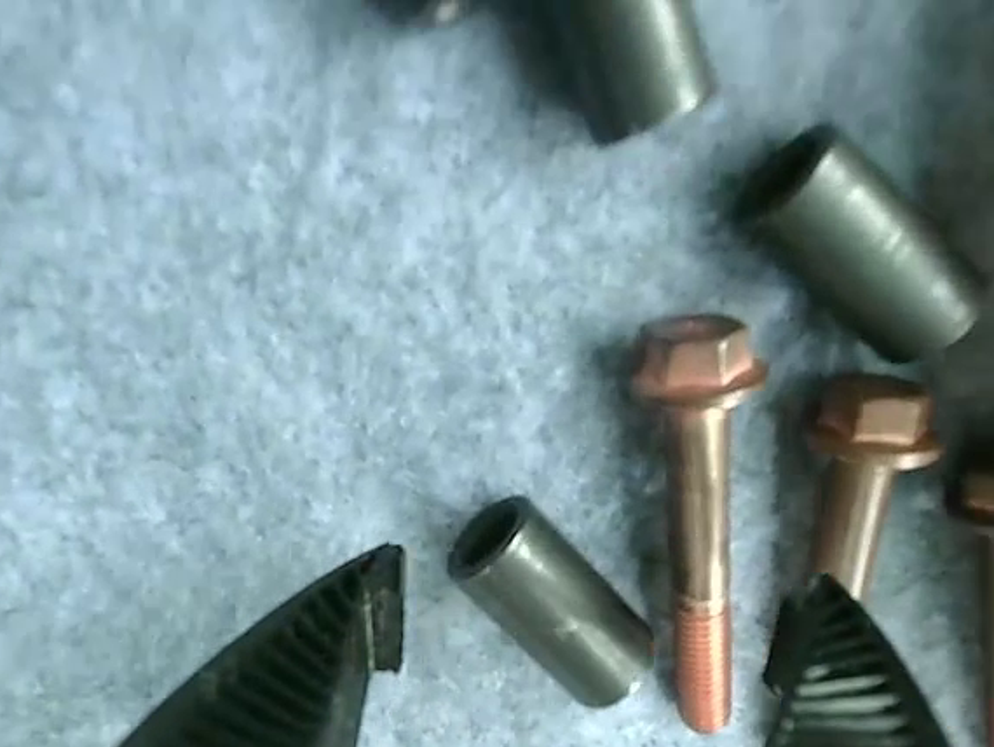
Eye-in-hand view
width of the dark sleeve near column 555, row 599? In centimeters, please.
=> 1.6 centimeters
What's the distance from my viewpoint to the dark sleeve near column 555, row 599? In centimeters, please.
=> 12.1 centimeters
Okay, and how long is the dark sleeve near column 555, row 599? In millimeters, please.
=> 37 millimeters
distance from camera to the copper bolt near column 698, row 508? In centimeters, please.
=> 12.4 centimeters
